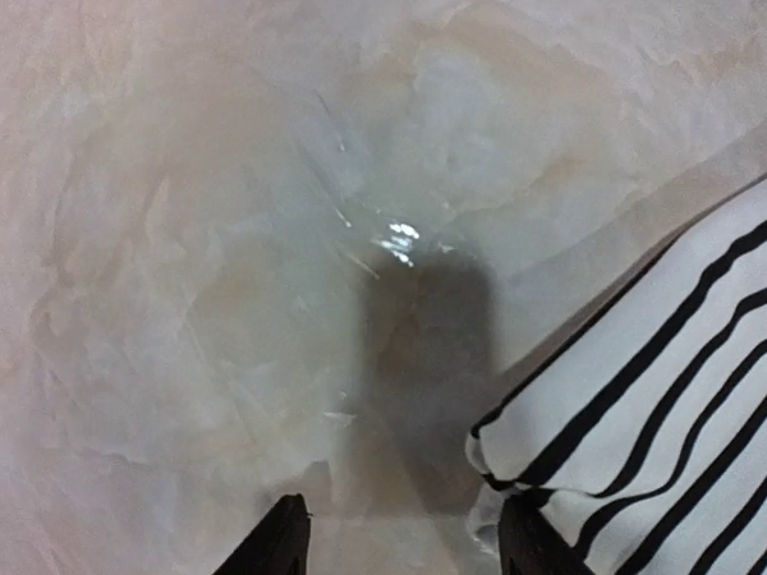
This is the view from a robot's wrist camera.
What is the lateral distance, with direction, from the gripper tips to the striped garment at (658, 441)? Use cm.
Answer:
7.0 right
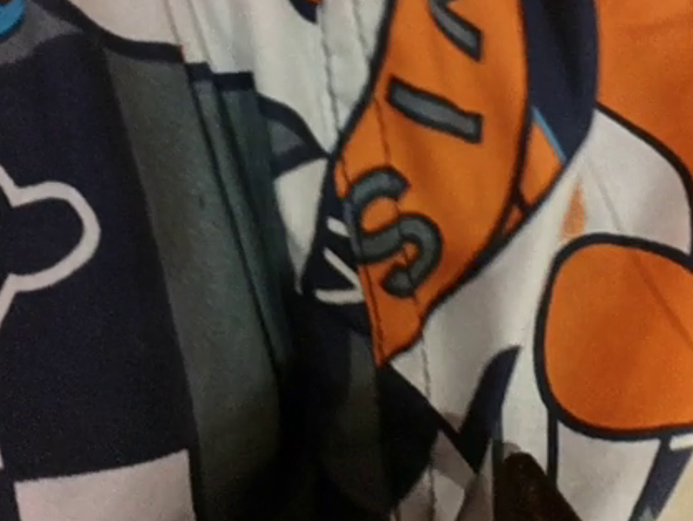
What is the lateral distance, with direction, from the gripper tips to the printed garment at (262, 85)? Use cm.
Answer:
2.7 left
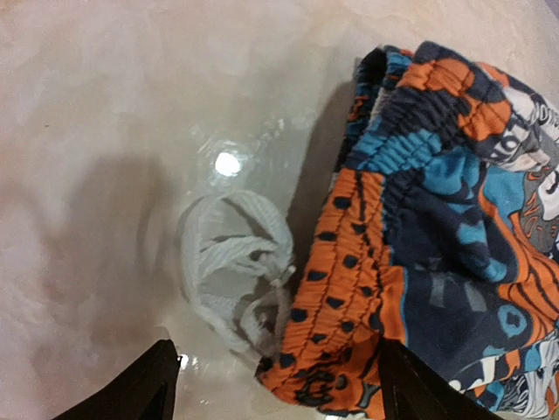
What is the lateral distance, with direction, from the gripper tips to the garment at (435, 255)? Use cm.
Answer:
5.7 right
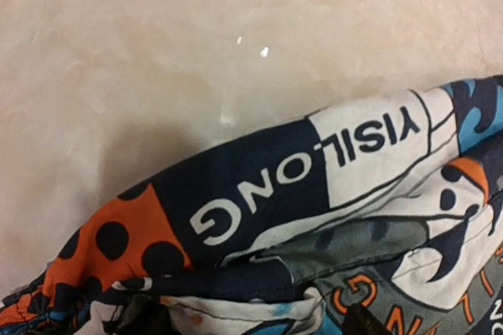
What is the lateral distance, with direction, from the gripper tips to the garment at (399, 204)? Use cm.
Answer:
5.4 right
